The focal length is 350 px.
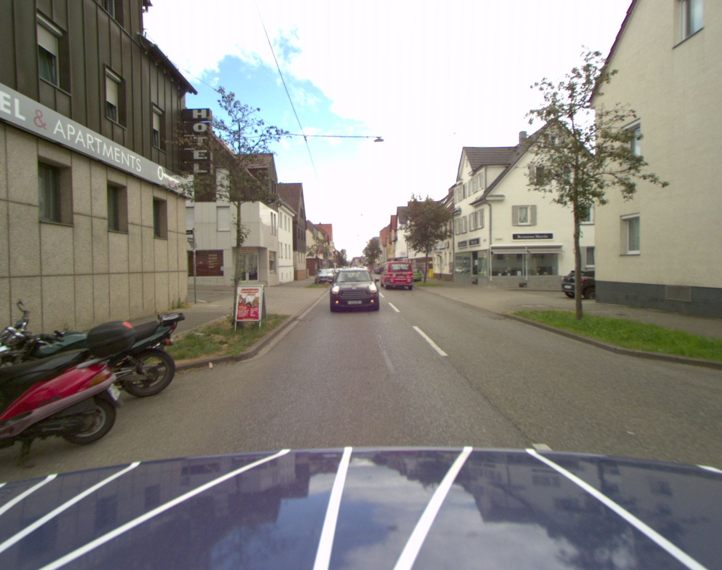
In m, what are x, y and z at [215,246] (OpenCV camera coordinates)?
(-10.22, -2.71, 24.41)

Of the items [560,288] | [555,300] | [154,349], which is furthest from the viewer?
[560,288]

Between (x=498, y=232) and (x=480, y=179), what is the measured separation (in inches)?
182

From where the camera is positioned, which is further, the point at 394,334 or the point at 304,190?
the point at 304,190

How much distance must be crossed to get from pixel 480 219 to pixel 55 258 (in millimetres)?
25166

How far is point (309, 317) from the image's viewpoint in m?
12.1

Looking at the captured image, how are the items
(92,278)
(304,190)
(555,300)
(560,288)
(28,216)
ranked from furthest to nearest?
(304,190), (560,288), (555,300), (92,278), (28,216)

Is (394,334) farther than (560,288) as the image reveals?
No

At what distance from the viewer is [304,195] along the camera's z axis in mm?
45369

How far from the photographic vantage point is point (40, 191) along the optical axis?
25.0ft

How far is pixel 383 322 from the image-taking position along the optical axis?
1015cm

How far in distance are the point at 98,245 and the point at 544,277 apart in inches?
995

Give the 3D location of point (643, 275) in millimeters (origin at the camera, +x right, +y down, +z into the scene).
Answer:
(8958, -321, 11602)

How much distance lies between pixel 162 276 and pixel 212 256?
44.8ft

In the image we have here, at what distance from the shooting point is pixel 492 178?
2525 cm

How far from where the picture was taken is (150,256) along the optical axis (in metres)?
10.9

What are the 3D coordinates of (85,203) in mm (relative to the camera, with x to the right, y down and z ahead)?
(-6617, -1951, 8183)

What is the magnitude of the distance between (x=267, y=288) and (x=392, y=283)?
9.11 meters

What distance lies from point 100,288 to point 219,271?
54.7 ft

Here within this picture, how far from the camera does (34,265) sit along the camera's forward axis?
22.6 feet

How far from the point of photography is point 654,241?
11.1 meters

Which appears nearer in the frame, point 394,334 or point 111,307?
point 394,334

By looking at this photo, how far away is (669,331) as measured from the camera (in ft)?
26.2
